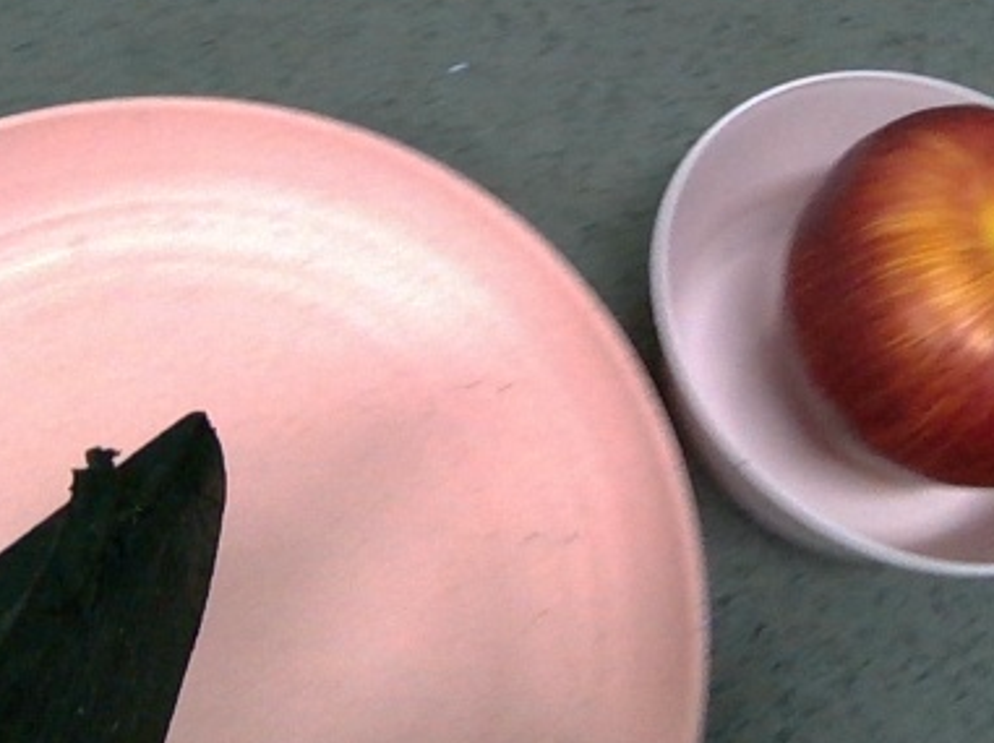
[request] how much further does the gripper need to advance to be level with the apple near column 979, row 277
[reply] 87 millimetres
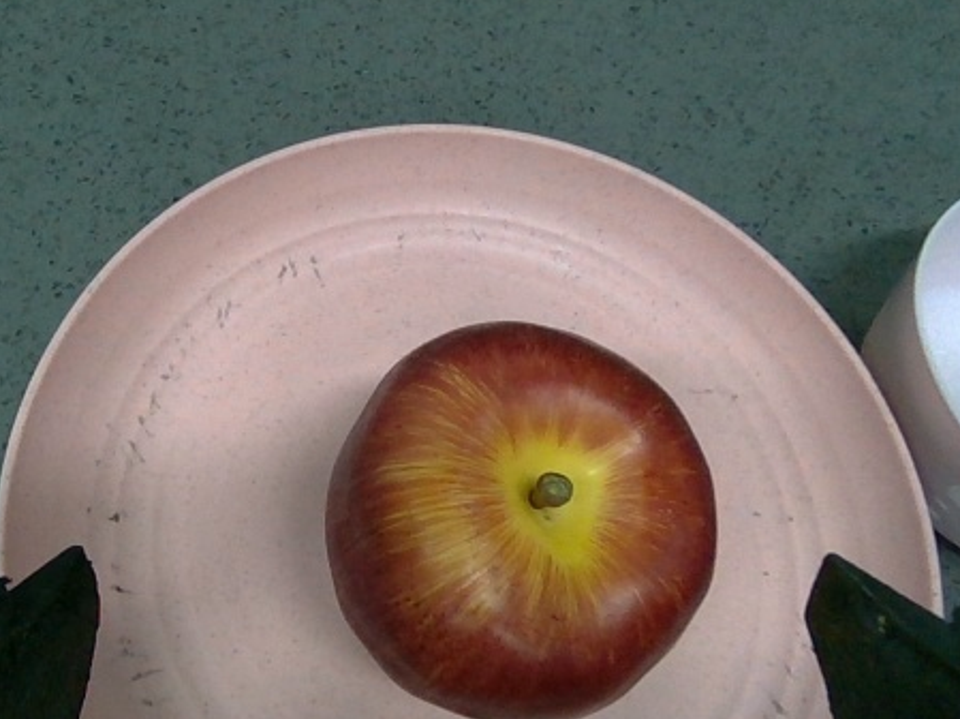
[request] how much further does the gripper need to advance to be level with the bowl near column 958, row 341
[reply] 159 millimetres
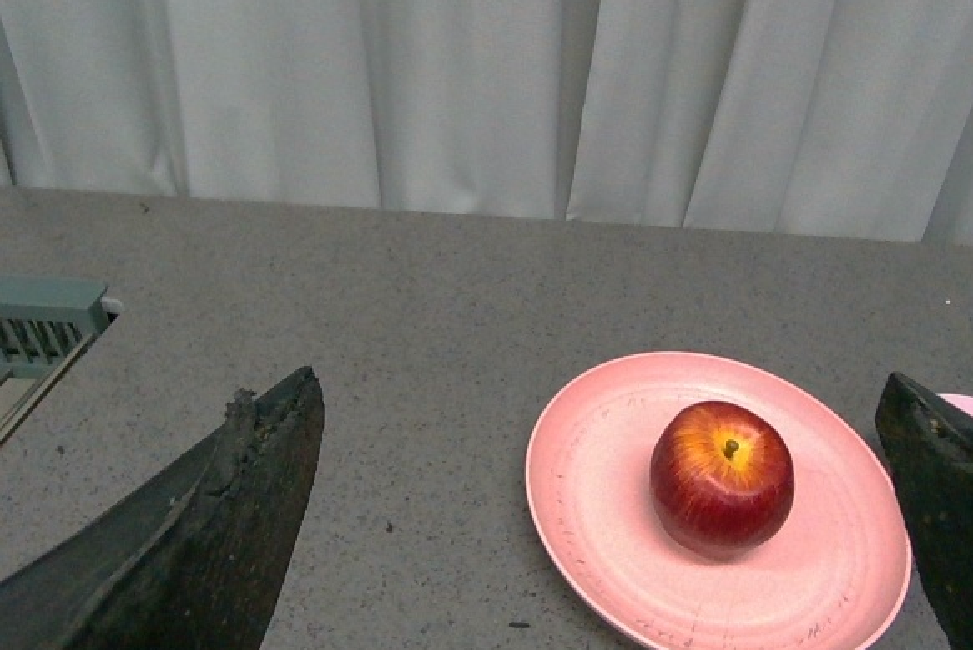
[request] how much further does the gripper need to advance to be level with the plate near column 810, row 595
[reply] 147 millimetres
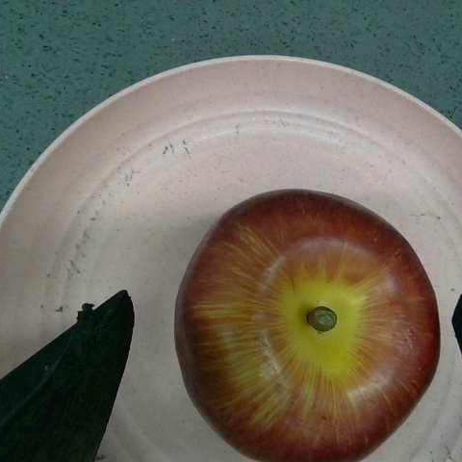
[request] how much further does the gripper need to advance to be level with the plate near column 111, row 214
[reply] 69 millimetres
